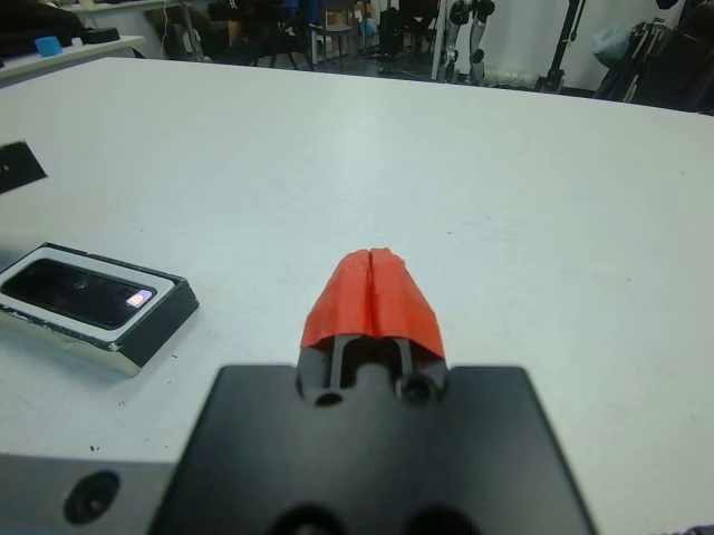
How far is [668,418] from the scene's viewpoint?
0.456 ft

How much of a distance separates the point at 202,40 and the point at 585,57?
3.096m

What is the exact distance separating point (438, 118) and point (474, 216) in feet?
0.866

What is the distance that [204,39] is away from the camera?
2664 mm

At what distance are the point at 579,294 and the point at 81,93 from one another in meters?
0.777

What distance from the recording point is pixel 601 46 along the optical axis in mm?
2498

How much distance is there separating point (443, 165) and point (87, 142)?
0.407m

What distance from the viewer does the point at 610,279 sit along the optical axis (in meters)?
0.208

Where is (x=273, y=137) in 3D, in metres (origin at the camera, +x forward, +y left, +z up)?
(0.397, 0.112, 0.181)

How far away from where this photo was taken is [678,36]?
1.222 meters

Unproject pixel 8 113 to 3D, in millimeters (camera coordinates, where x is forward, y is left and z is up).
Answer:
(479, 546, 267)

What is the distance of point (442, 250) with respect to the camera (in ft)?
0.752

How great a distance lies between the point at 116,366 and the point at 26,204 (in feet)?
0.771

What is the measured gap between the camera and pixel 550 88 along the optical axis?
270.8cm

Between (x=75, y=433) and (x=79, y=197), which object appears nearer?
(x=75, y=433)

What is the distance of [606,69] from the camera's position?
2600 mm

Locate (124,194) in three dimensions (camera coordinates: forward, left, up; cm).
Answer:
(28.8, 21.2, 8.2)

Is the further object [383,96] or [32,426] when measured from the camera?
[383,96]

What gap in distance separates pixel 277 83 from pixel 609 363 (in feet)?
2.145

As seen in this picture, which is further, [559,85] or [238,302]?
[559,85]

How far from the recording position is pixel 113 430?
0.455 feet

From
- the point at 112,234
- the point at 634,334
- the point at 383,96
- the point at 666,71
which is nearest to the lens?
the point at 634,334

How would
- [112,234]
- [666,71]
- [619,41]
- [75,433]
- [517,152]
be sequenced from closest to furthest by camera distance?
[75,433]
[112,234]
[517,152]
[666,71]
[619,41]
